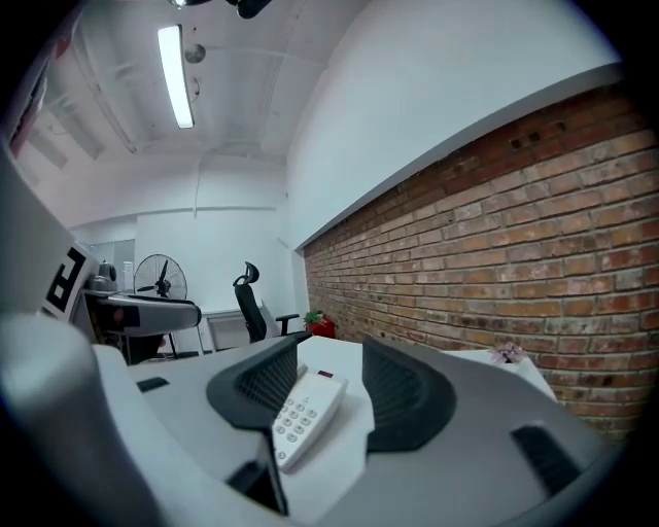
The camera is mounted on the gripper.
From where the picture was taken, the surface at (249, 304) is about 3.6ft away.
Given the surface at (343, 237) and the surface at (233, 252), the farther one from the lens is the surface at (233, 252).
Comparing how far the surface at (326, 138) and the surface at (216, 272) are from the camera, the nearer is the surface at (326, 138).
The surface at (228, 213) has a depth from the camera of 6.6ft.
